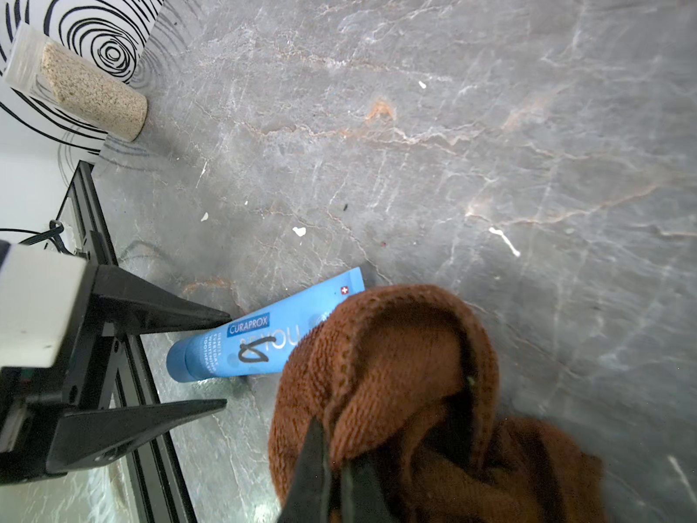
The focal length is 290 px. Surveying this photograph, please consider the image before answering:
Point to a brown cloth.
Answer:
(398,371)

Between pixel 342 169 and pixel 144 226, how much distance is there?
26.7 centimetres

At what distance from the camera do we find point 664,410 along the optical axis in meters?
0.095

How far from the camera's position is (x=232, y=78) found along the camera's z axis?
272 millimetres

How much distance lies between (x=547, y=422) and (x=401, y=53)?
183 millimetres

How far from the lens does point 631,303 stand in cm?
10.3

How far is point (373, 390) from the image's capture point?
7.5 centimetres

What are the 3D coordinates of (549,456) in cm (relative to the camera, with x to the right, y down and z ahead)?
(6.4, 5.8, 9.7)

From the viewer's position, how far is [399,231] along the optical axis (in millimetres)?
153

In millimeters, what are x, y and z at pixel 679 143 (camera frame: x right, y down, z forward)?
(111, -37, 104)

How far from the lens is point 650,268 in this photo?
0.336 ft

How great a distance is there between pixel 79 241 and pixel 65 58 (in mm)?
245

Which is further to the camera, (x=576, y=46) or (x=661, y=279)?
(x=576, y=46)

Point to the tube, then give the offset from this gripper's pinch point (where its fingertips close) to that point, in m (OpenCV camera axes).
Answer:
(267, 339), offset (-0.041, -0.010, 0.064)

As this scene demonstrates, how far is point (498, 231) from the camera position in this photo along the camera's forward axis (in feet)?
0.421

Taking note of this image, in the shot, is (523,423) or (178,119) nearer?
(523,423)

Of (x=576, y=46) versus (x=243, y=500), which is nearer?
(x=576, y=46)

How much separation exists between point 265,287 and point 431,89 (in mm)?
149

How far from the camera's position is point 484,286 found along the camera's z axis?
0.419ft
